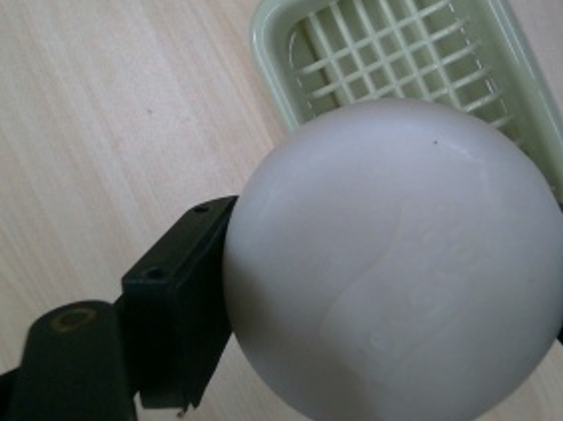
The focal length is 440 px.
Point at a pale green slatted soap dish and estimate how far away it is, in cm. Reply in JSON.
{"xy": [410, 42], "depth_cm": 16.3}
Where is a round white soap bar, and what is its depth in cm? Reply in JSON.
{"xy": [396, 260], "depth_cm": 7.0}
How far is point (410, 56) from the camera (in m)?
0.163
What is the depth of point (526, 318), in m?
0.073
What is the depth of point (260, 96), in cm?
18.5
